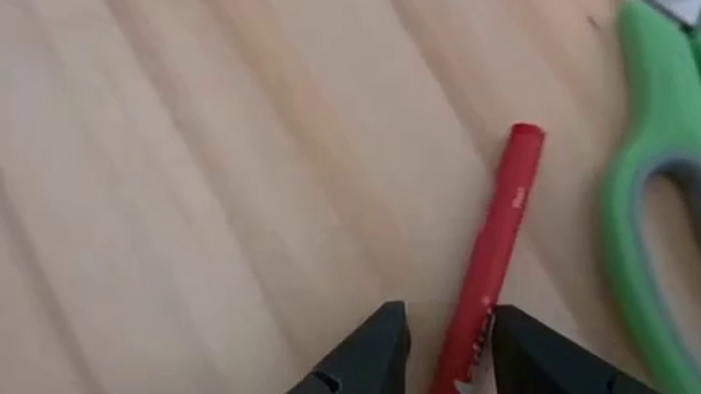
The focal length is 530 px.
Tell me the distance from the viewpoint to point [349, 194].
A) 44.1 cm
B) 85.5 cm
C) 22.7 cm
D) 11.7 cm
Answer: D
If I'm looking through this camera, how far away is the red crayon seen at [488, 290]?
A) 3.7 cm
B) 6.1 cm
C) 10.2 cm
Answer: C
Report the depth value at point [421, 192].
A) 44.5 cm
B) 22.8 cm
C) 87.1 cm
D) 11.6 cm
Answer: D
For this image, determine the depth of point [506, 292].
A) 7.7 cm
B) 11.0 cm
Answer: B
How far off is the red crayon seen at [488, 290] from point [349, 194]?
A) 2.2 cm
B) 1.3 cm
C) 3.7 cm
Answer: C
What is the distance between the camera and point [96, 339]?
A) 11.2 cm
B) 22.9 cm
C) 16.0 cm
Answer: A
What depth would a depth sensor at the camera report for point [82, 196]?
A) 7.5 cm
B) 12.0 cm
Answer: B
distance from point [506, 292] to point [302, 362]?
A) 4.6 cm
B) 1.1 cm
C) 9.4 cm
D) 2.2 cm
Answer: A
